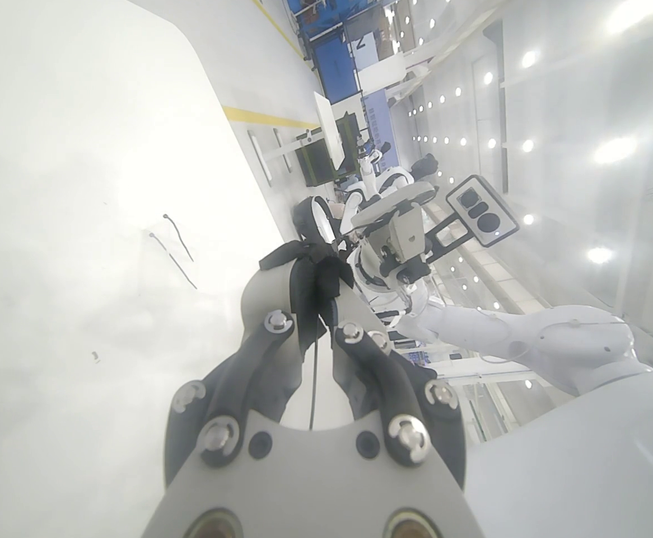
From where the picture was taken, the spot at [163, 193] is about 364 millimeters away.
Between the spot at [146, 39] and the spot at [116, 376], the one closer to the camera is the spot at [116, 376].
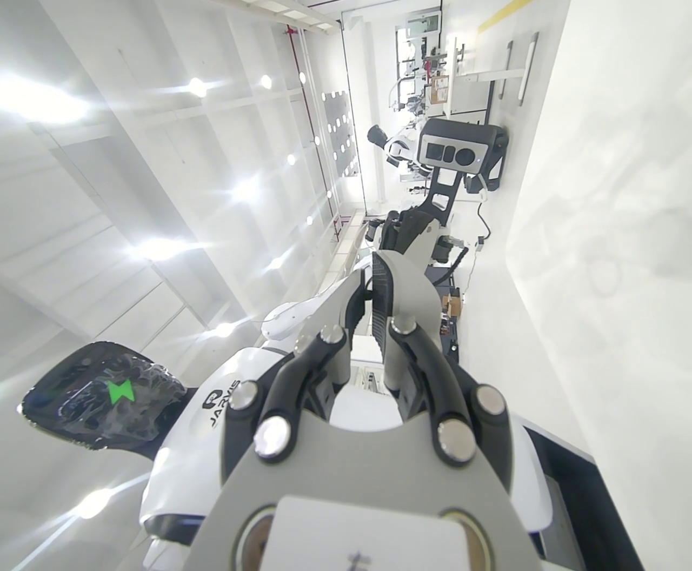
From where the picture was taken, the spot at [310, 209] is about 6286 millimeters away.
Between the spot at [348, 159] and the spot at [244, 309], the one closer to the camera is the spot at [244, 309].
